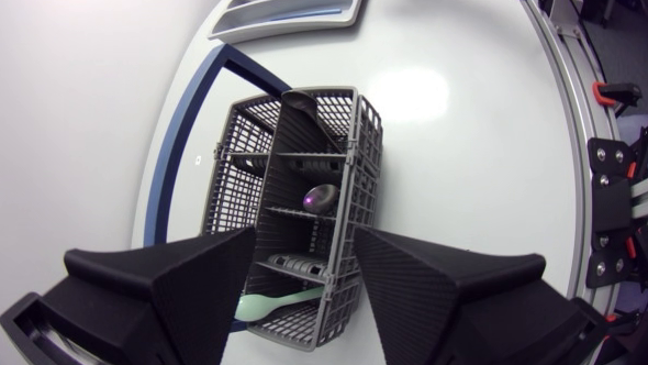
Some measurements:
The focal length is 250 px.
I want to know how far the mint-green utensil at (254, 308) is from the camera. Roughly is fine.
7 inches
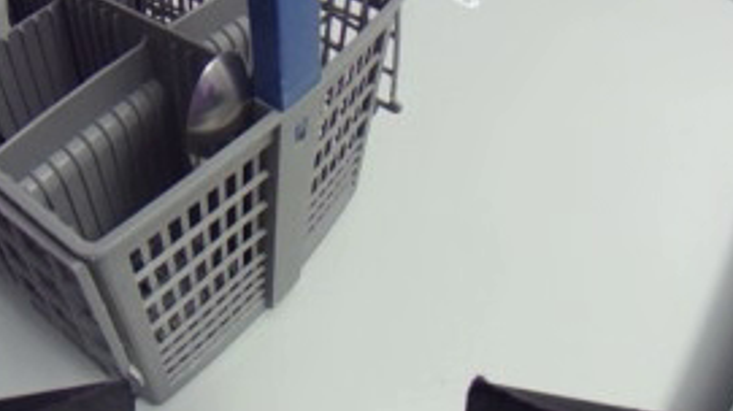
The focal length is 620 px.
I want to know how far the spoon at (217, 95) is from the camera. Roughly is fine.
6 inches
